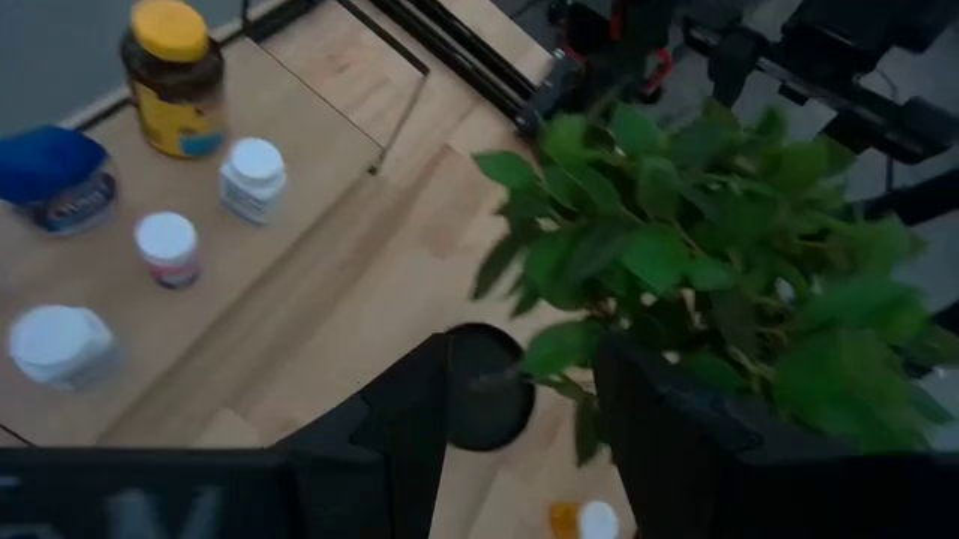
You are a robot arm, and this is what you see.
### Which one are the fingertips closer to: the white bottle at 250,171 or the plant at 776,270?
plant

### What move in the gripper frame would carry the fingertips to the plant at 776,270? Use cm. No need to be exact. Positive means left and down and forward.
-13, +2, +12

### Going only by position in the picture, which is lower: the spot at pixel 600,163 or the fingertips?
the fingertips

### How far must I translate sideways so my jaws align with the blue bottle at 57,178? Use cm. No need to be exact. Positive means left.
+31

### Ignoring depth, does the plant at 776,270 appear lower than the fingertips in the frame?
no

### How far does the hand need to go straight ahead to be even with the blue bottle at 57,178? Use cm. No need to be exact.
24

